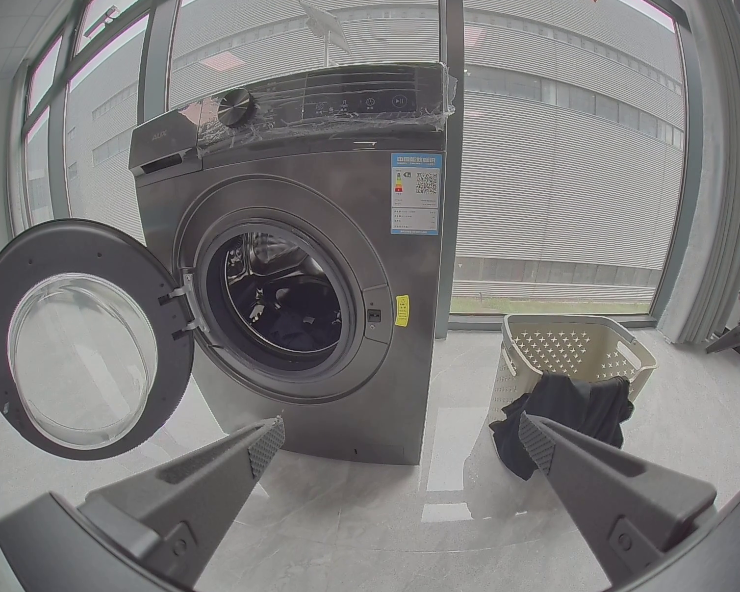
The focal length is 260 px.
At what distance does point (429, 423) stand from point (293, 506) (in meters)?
0.454

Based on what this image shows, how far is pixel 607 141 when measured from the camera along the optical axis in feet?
2.477

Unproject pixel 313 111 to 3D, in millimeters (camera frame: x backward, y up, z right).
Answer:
(-288, 241, -79)

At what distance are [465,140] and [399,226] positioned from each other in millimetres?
841

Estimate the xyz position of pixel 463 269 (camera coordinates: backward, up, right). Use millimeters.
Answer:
(-1137, 126, 433)

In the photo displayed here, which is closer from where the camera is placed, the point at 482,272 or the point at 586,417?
the point at 586,417

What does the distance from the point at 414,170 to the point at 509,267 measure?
99.6cm

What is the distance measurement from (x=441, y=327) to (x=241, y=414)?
0.864 meters

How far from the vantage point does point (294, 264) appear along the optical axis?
722mm

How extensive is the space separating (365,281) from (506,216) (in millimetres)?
919

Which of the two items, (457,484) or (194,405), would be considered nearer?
(457,484)

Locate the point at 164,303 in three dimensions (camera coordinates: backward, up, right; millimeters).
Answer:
(-415, -16, -392)

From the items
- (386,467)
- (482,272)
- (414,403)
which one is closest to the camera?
(414,403)

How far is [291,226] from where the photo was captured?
1.234ft

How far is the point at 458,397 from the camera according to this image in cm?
81.4

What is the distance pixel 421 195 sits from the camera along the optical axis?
31.9 centimetres

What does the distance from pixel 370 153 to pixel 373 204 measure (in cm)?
6.9

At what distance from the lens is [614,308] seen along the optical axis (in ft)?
3.628

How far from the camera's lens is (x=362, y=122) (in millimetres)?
284

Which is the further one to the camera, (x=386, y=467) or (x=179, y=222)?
(x=386, y=467)

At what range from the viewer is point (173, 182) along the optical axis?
0.369 metres

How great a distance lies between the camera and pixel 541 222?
98.4 cm

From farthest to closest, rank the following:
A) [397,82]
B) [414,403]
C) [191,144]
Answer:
[414,403], [191,144], [397,82]
